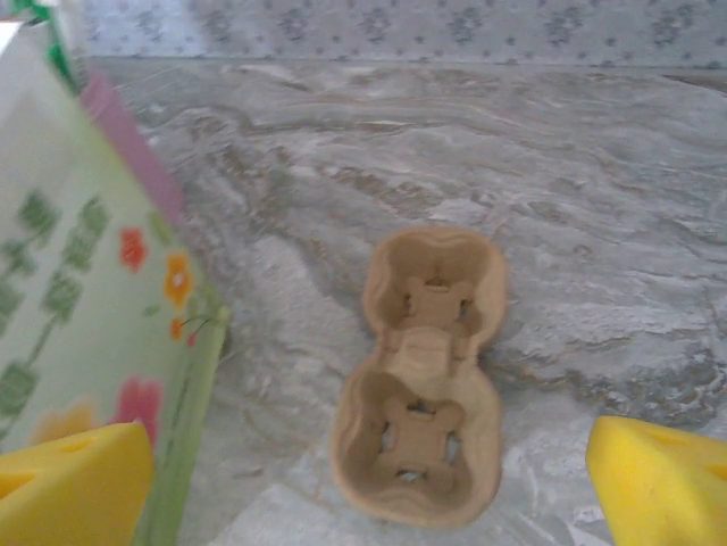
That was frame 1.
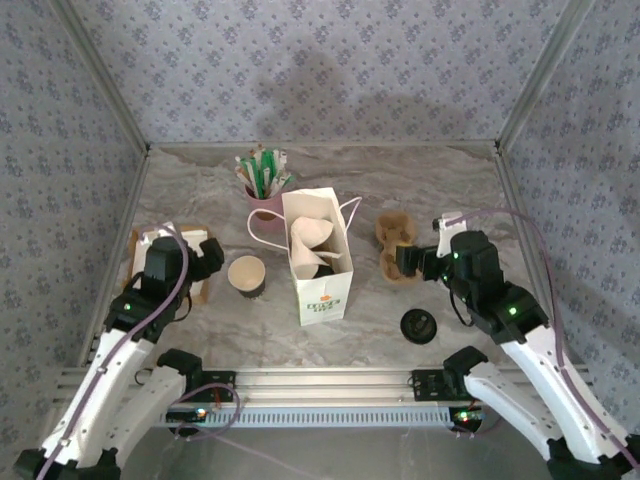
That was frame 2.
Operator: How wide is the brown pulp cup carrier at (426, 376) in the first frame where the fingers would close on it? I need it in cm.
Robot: 9.1 cm.
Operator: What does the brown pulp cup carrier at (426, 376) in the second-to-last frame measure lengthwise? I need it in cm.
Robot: 21.4 cm.
